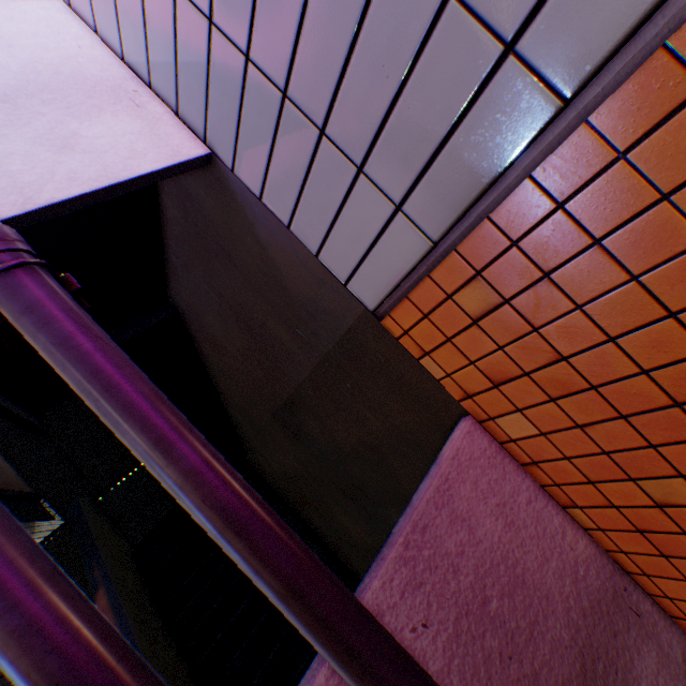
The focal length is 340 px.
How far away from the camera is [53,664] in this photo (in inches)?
35.0

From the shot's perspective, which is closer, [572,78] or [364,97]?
[572,78]

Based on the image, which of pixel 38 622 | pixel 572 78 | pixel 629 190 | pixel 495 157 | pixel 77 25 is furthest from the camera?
pixel 77 25

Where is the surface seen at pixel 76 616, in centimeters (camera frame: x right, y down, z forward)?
(-75, 77, 96)

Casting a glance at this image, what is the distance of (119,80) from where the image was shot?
2.34 metres

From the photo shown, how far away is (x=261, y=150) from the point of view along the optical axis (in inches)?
82.6

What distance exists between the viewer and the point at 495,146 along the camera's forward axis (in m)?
1.32

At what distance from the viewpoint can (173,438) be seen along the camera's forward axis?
120 centimetres

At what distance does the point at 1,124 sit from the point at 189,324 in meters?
3.16

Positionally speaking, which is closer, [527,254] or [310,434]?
[527,254]

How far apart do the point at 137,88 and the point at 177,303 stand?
2766mm

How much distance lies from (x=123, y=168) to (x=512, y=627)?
11.2ft

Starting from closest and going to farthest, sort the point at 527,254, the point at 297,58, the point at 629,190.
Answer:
the point at 629,190, the point at 527,254, the point at 297,58

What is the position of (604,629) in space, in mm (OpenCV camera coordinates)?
(1538, 1690, 2021)

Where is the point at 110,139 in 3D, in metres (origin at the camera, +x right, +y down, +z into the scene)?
(-1.43, -1.25, 2.12)

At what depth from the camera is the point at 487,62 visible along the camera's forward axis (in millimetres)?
1195

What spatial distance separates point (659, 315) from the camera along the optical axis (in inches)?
51.7

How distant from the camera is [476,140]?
4.44ft

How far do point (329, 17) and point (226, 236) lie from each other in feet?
5.92

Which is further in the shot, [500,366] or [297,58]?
[500,366]

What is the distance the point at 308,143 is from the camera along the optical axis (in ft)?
6.08

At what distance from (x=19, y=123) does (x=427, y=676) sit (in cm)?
331

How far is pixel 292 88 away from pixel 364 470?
11.8ft
